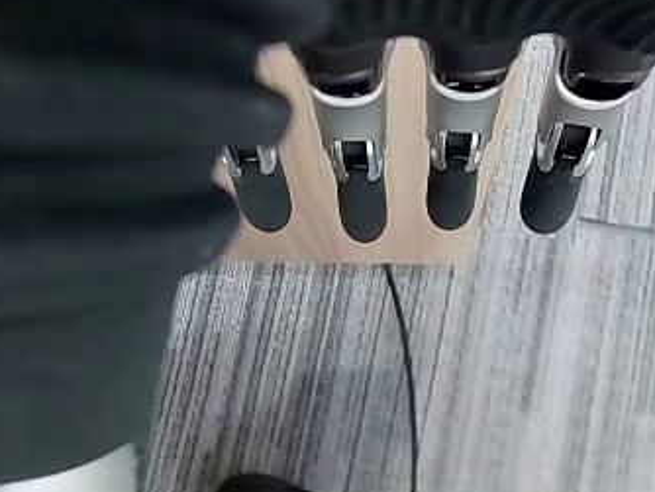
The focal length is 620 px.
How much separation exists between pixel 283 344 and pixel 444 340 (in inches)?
6.05

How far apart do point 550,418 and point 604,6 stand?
54.0 cm

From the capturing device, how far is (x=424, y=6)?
81 millimetres

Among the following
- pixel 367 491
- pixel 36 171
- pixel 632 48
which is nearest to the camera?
pixel 36 171

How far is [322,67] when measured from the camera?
138 mm

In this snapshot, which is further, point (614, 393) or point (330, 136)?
point (614, 393)

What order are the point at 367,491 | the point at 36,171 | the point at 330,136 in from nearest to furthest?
the point at 36,171
the point at 330,136
the point at 367,491

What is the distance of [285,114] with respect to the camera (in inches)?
2.99

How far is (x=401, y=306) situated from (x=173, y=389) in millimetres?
230

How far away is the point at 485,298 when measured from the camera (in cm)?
59.3

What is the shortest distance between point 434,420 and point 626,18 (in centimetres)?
51.3

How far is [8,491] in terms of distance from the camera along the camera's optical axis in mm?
62

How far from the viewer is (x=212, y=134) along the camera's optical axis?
0.06 metres

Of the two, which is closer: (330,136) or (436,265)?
(330,136)

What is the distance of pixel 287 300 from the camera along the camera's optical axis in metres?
0.59

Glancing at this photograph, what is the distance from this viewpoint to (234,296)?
23.39 inches

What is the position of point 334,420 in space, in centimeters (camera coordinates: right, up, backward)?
(0.6, -16.3, -56.0)

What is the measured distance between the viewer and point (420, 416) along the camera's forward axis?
562 mm

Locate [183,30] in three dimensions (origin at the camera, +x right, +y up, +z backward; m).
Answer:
(-0.012, 0.018, -0.057)

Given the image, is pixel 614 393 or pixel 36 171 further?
pixel 614 393

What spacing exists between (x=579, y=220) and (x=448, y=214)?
18.31 inches

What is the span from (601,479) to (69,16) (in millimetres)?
609

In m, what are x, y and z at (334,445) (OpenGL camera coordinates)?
(0.006, -0.185, -0.553)
